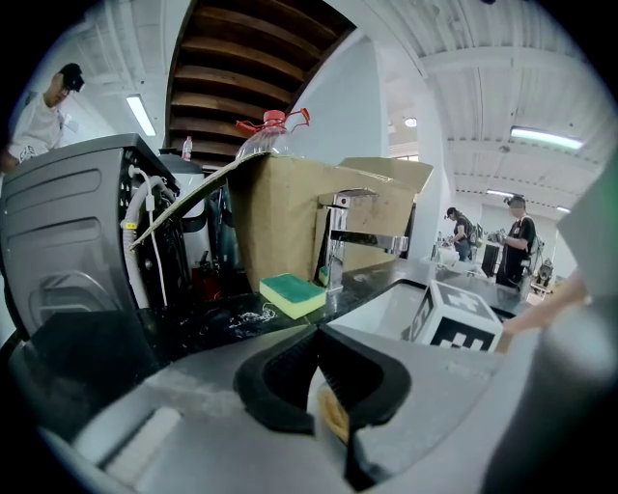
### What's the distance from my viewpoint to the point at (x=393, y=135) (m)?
around 3.143 metres

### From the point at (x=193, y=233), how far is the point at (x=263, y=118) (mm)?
around 1407 millimetres

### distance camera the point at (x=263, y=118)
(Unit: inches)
around 48.0 inches

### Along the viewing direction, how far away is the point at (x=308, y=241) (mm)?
around 273 millimetres

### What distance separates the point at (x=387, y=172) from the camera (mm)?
around 617 millimetres

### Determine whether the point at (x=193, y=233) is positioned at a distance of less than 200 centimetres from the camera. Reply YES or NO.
YES

